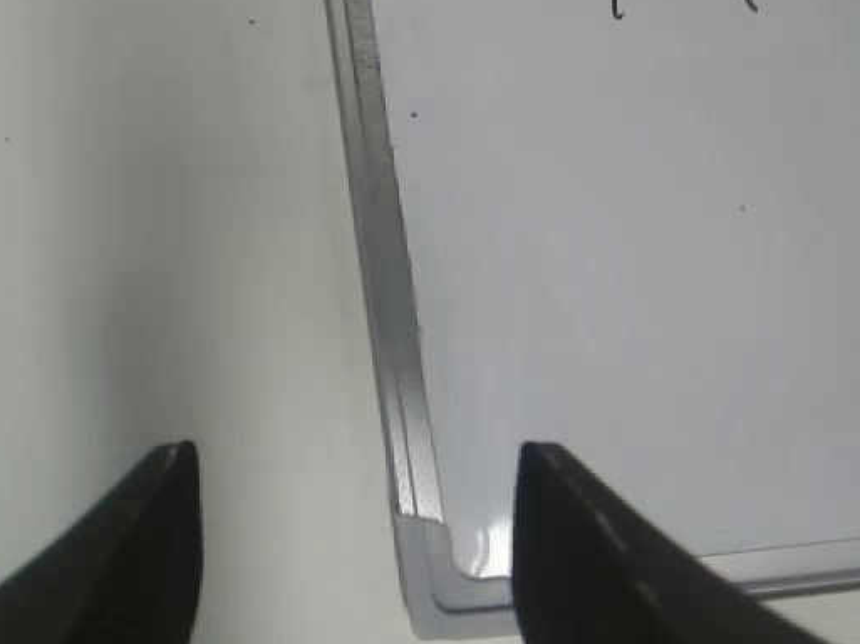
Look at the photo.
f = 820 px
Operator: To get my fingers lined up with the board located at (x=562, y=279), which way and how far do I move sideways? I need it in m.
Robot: right by 0.090 m
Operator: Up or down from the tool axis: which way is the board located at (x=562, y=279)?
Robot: down
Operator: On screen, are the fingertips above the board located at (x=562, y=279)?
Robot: no
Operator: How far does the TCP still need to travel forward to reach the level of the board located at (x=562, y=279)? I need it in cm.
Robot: approx. 21.0 cm
